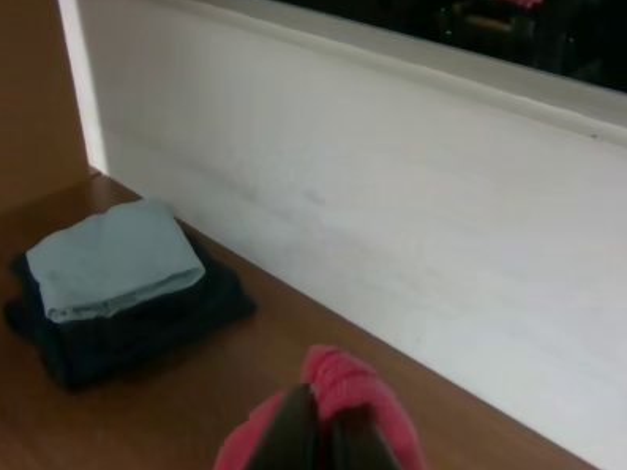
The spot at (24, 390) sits 607 mm from the camera.
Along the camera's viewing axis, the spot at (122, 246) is 717 mm out.
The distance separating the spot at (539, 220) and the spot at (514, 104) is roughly 116 mm.
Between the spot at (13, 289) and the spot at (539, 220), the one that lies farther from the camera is the spot at (13, 289).
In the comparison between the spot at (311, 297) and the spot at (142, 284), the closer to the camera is the spot at (142, 284).
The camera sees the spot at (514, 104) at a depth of 465 mm.
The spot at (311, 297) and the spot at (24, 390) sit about 388 mm from each other.
